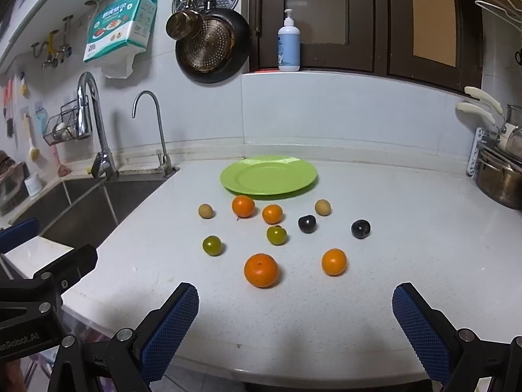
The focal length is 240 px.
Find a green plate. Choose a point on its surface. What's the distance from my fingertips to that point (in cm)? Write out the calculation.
Where the fingertips would meet: pixel (297, 278), depth ≈ 12.9 cm
Green plate: pixel (261, 176), depth ≈ 53.6 cm
Ahead = object depth - fingertip depth = 53.6 - 12.9 = 40.7 cm
Right of the fingertips ≈ -8.0 cm
Down from the fingertips ≈ -12.3 cm
Straight-line distance = sqrt(ahead^2 + right^2 + down^2) = sqrt(40.7^2 + (-8.0)^2 + (-12.3)^2) = 43.3 cm
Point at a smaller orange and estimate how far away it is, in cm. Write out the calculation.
Position in the image: (333, 260)
Edges: (334, 248), (334, 275)
Size in pixels = 275 - 248 = 27 px
Physical size ≈ 3.4 cm
Depth = focal length * physical size / size in pixels = 240 * 3.4 / 27 = 30.2 cm
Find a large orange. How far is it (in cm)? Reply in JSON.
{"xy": [261, 271], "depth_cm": 25.6}
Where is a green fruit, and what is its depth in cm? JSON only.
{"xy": [276, 233], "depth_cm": 33.0}
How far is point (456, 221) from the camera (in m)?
0.391
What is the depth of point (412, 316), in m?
0.083
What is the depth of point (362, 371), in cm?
17.9
